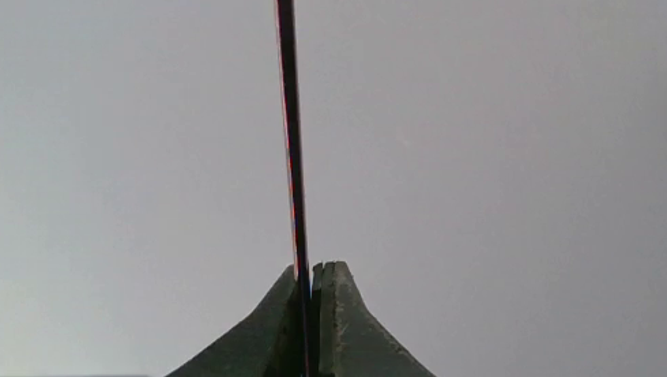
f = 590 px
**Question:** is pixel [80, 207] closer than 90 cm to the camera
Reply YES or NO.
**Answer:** YES.

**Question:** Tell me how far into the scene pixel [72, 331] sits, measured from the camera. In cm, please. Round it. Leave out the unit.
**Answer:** 67

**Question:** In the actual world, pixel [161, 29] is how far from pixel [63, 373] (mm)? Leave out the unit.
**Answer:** 406

